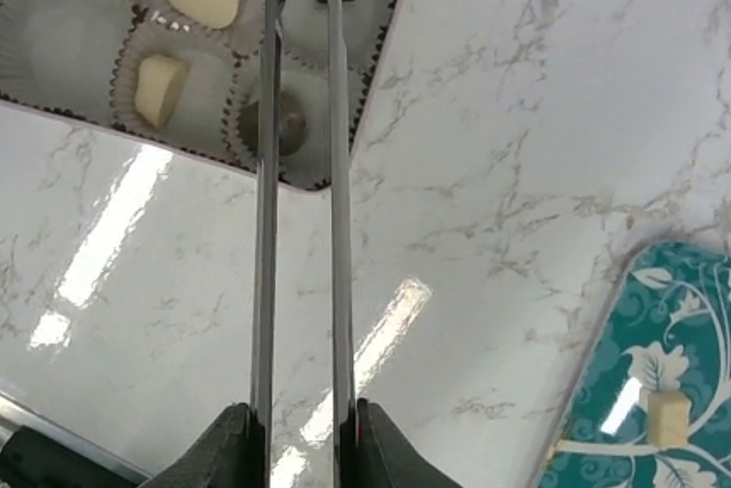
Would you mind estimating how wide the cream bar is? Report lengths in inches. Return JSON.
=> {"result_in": 0.8}
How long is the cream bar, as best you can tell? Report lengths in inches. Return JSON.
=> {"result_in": 1.2}
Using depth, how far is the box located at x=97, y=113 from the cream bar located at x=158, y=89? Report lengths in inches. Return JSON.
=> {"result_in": 1.3}
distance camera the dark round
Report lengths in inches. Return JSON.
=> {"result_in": 13.5}
